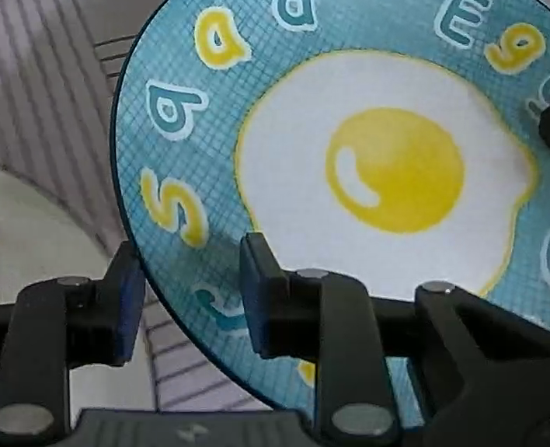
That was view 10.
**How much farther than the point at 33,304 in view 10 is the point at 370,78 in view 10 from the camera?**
Approximately 0.138 m.

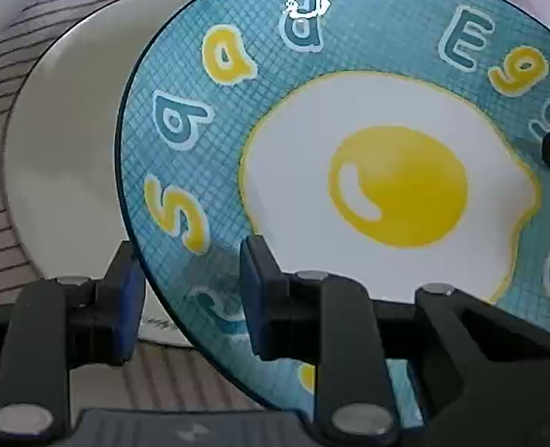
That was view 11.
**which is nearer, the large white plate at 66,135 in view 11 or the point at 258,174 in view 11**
That's the point at 258,174 in view 11.

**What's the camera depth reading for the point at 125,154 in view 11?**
Looks like 0.163 m.

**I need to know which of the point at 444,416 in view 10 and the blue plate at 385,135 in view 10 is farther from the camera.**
The blue plate at 385,135 in view 10 is the farther one.

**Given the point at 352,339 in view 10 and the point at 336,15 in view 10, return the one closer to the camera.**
The point at 352,339 in view 10 sits closer.

